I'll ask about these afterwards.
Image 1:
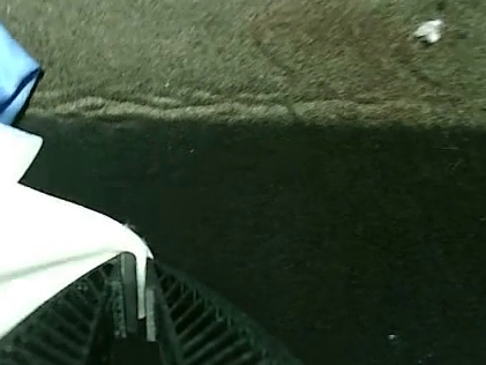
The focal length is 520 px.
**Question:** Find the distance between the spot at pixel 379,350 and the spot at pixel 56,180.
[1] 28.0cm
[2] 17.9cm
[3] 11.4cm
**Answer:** 2

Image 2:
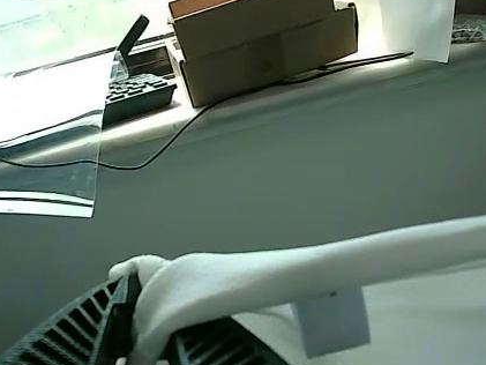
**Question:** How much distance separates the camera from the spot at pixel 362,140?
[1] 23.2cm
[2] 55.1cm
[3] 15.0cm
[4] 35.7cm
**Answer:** 2

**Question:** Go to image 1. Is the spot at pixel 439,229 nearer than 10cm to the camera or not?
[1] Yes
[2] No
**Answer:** 2

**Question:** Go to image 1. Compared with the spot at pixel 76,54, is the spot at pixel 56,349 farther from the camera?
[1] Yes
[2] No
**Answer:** 2

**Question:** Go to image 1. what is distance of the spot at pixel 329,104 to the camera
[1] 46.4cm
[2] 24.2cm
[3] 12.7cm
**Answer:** 2

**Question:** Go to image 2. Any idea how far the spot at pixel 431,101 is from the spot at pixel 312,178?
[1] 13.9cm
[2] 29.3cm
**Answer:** 1

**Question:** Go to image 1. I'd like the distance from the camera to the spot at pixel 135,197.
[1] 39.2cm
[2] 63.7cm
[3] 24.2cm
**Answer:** 3

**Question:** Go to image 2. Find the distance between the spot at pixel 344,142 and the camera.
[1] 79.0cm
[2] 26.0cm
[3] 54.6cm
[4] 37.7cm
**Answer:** 3

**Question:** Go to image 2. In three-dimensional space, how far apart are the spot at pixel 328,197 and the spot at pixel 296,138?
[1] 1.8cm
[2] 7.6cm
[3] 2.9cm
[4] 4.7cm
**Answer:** 2

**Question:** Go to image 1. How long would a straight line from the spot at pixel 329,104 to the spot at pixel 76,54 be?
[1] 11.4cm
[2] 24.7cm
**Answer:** 1

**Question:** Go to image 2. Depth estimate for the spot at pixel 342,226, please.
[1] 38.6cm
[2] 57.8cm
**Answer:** 2

